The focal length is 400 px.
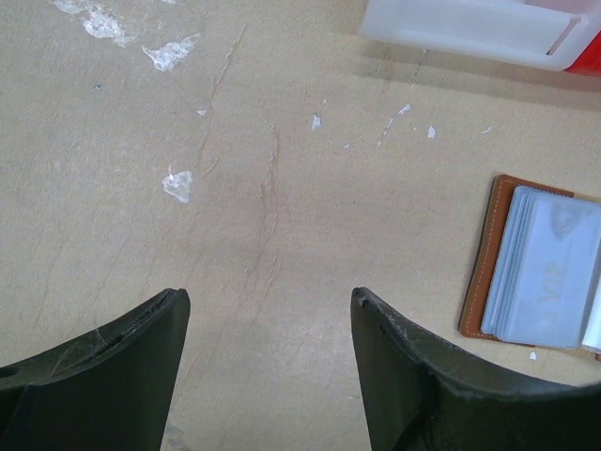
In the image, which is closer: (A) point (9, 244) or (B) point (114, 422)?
(B) point (114, 422)

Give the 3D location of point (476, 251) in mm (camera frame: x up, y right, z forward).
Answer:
(-16, 111, 257)

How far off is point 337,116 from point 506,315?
160 millimetres

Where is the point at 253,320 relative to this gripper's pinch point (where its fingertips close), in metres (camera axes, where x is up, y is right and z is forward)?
(-0.029, -0.016, 0.086)

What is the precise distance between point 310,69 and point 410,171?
0.084 meters

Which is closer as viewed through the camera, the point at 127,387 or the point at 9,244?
the point at 127,387

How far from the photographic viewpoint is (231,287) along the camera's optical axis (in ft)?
0.754

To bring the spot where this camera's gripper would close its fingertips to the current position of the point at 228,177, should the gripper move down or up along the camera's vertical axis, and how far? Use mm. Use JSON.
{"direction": "up", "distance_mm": 53}

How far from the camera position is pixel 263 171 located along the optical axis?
22.8cm

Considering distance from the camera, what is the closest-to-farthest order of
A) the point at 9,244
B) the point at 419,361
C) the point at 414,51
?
the point at 419,361
the point at 9,244
the point at 414,51

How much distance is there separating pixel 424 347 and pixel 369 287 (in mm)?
157

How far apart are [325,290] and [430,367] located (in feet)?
0.540

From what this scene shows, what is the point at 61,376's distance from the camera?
0.222 feet

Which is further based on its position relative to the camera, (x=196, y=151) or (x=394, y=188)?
(x=394, y=188)

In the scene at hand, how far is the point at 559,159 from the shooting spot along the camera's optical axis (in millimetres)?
262

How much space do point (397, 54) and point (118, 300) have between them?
0.694 feet

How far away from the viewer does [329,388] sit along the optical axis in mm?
246

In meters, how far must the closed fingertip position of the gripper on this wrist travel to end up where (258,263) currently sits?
0.085

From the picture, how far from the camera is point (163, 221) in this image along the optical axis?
0.220 meters

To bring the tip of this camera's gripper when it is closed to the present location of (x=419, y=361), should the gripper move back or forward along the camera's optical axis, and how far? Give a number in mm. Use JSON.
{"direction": "back", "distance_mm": 66}

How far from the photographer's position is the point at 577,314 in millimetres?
261

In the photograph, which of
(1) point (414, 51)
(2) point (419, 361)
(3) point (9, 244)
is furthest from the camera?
(1) point (414, 51)

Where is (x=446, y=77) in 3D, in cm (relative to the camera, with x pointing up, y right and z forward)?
(8.9, 8.7, 24.4)

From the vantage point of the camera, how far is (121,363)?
0.283 feet

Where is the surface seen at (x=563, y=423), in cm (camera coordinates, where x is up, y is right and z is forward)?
(-2.0, 2.7, 4.2)

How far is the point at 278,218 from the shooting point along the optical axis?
23.2 cm

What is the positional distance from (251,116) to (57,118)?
10.1 centimetres
